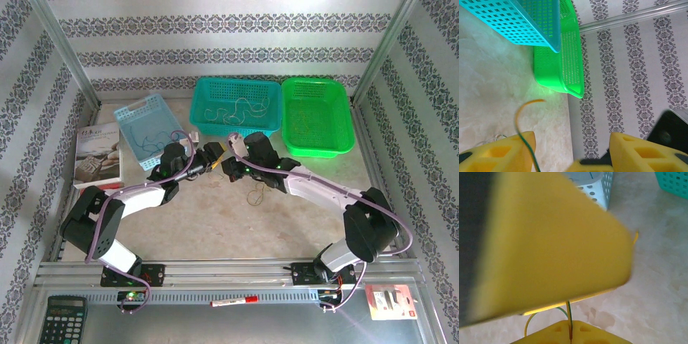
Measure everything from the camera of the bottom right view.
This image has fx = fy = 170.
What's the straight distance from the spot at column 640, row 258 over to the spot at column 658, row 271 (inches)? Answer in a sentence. It comes to 1.2 inches.
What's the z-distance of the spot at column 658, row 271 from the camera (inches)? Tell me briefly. 9.7 inches or so.
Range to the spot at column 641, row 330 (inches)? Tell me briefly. 8.7 inches, roughly.
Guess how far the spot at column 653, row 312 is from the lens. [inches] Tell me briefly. Around 8.8 inches.
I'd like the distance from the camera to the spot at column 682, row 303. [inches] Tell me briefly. About 8.6 inches.
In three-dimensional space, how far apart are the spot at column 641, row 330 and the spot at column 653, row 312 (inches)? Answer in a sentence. It's about 1.1 inches.
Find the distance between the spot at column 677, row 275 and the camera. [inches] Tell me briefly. Estimated at 9.3 inches.
